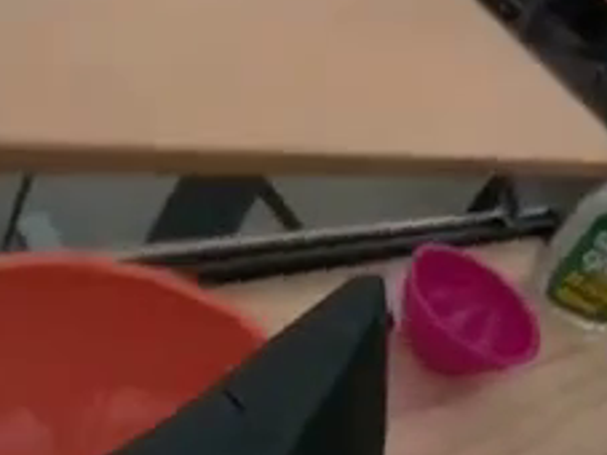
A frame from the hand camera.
When the small magenta bowl at pixel (469, 309) and pixel (30, 405) are compared by camera distance, the farther is the small magenta bowl at pixel (469, 309).
Looking through the camera, pixel (597, 70) is about 3.992 m away.
The distance between the lens and pixel (410, 137) is 0.836 m.
Pixel (490, 424) lies at roughly 0.630 m from the camera.
The nearer to the camera, of pixel (233, 228) and pixel (517, 244), is pixel (233, 228).
As far as I can tell, pixel (137, 236) is 0.642 m from the camera.
Between pixel (490, 424) and the small magenta bowl at pixel (469, 309), the distance is 0.096 m.
